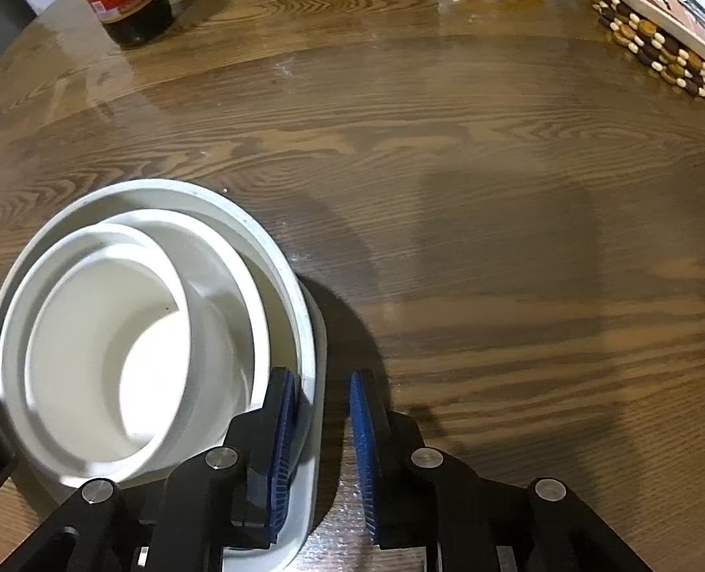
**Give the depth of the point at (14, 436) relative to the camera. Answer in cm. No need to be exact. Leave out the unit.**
9

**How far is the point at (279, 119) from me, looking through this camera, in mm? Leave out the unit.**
229

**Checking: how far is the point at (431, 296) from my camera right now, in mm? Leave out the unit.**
187

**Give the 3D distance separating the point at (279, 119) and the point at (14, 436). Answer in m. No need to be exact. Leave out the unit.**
0.21

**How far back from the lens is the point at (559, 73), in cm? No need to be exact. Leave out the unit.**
23

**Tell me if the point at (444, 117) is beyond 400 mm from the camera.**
no

